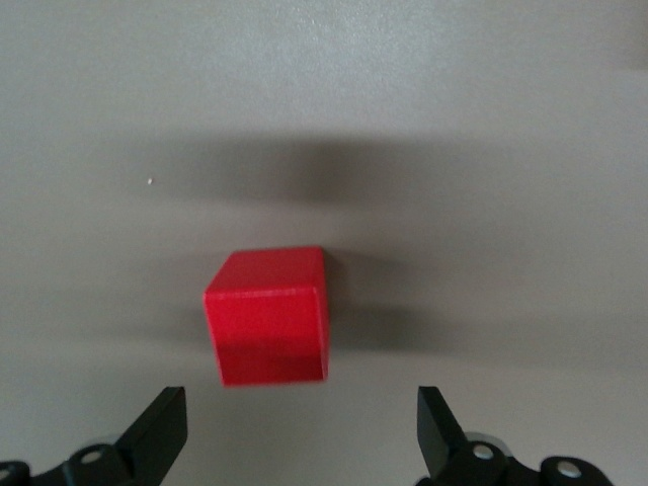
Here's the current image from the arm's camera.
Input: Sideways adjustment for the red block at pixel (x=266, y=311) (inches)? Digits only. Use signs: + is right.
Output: -0.6
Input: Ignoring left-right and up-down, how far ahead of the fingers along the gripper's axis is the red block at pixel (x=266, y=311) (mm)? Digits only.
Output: 6
